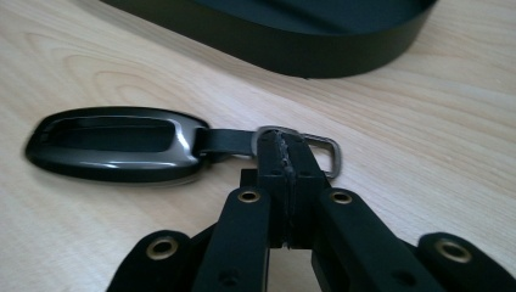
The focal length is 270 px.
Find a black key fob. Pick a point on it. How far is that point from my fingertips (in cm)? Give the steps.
Where the fingertips would meet: at (278, 161), depth ≈ 11.2 cm
Black key fob: at (121, 144), depth ≈ 12.1 cm
Forward = object depth − fingertip depth = 12.1 − 11.2 = 0.9 cm
Right of the fingertips ≈ -7.1 cm
Down from the fingertips ≈ -0.7 cm
Total distance = √(forward² + right² + down²) = √(0.9² + (-7.1)² + (-0.7)²) = 7.2 cm
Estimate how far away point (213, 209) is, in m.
0.119
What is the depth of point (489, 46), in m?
0.166
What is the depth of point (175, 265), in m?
0.053
